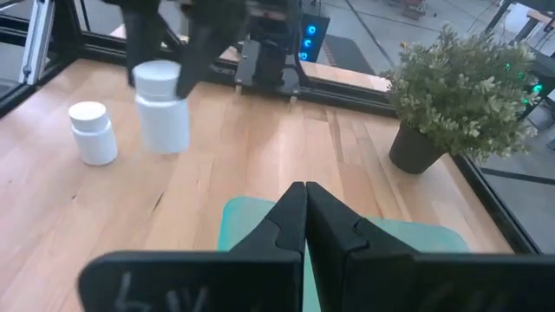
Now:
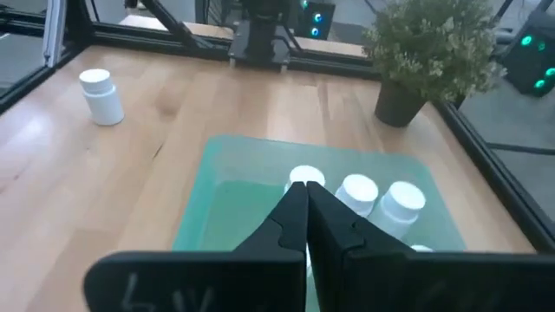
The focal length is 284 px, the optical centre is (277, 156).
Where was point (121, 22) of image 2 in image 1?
[114, 32]
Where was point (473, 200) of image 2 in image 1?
hidden
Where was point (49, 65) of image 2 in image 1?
[29, 82]
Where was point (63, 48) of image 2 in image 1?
[47, 61]
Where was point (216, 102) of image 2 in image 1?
[222, 138]
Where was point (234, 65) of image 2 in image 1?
[240, 92]
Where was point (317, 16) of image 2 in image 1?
[311, 28]
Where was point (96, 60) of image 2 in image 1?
[85, 77]
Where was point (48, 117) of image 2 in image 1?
[26, 151]
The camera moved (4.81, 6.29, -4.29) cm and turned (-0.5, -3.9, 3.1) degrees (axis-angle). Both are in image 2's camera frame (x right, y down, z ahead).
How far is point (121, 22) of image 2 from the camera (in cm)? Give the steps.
In image 1: (114, 32)
Lens distortion: small
Without the rotation = (114, 32) rotated by (0.5, 3.9, -3.1) degrees = (132, 42)
Parallax in y = 42 − 22 = 20 px
Pixels from centre = 42 − 156 = -114 px
Depth = (focal length × move down − pixels from centre × move ahead) / parallax = (284 × 6.29 − (-114) × (-4.29)) / 20 = (1786.36 − 489.06) / 20 = 1297.3 / 20 = 64.9 cm
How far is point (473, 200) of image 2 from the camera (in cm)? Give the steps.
In image 1: hidden, so can't triangulate
Depth ≈ 38.8 cm
